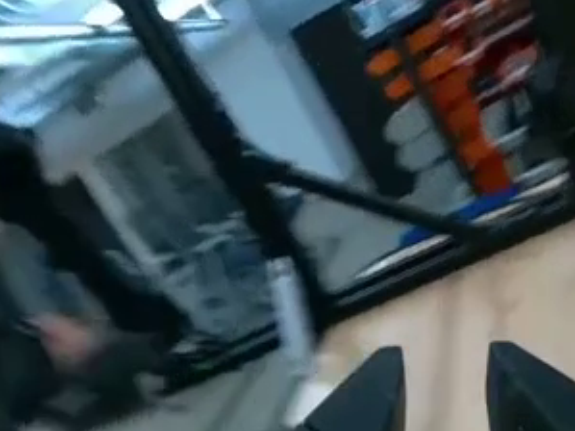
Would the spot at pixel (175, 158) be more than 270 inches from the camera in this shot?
No

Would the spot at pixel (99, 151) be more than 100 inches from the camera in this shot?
Yes

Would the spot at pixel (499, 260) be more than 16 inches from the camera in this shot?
Yes

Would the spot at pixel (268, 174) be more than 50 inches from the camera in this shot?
No

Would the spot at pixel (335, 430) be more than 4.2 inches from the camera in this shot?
No

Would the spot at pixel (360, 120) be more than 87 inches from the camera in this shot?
Yes

